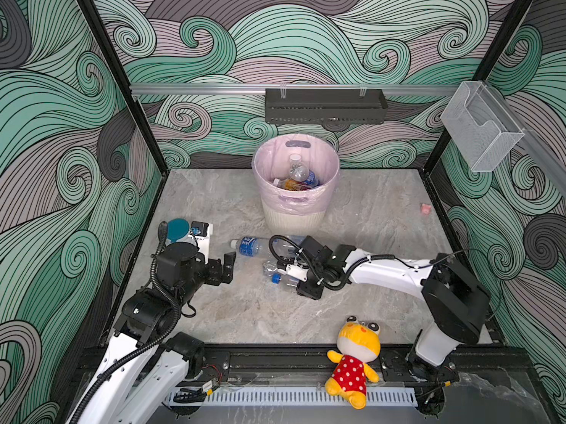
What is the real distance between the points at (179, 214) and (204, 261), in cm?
53.9
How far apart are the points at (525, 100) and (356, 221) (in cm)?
61.7
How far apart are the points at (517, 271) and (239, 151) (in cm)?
106.0
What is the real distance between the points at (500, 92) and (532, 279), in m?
0.561
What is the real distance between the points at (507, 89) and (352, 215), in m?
0.624
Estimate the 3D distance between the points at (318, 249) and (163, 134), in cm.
82.0
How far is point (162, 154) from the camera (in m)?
1.214
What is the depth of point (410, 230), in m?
1.028
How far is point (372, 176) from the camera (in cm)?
121.5
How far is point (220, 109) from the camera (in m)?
1.053
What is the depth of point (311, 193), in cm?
77.3
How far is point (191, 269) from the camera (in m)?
0.527
